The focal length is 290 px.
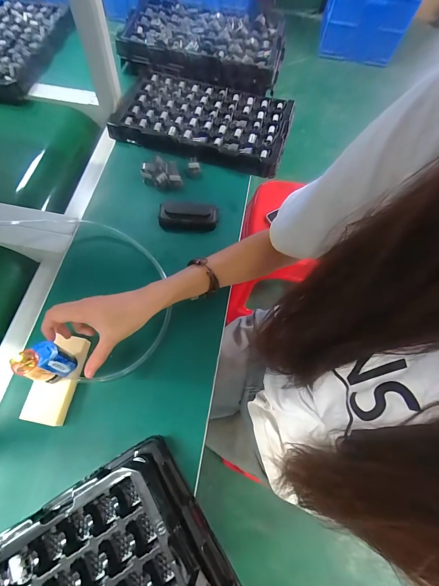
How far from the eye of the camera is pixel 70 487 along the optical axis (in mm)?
361

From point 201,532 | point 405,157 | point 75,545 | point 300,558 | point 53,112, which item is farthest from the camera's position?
point 300,558

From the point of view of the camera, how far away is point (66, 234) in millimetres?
520

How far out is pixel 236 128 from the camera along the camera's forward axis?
2.050 ft

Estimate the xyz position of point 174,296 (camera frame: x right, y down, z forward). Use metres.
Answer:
(-0.064, 0.006, 0.401)

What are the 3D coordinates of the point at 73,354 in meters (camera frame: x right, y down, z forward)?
(-0.210, 0.088, 0.402)

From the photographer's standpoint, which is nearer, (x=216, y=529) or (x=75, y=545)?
(x=75, y=545)

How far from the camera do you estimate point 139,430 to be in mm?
395

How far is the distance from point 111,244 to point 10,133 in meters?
0.452

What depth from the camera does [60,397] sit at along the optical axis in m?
0.384

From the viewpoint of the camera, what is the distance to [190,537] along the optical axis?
322 millimetres

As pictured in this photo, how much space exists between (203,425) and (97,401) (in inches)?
6.13

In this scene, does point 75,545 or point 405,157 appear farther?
point 75,545

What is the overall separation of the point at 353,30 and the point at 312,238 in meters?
2.306

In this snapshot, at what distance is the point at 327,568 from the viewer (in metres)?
0.868

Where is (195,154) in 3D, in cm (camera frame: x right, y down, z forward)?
(-5.1, -27.9, 59.1)

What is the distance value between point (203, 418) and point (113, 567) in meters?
0.186

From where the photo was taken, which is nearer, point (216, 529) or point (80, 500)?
point (80, 500)

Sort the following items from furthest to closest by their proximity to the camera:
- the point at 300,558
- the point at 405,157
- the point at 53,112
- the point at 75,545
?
the point at 300,558
the point at 53,112
the point at 75,545
the point at 405,157

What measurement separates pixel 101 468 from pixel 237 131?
650mm

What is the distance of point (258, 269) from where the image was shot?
17.91 inches

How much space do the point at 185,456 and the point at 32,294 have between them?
38.2 cm

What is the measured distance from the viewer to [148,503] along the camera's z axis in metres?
0.306
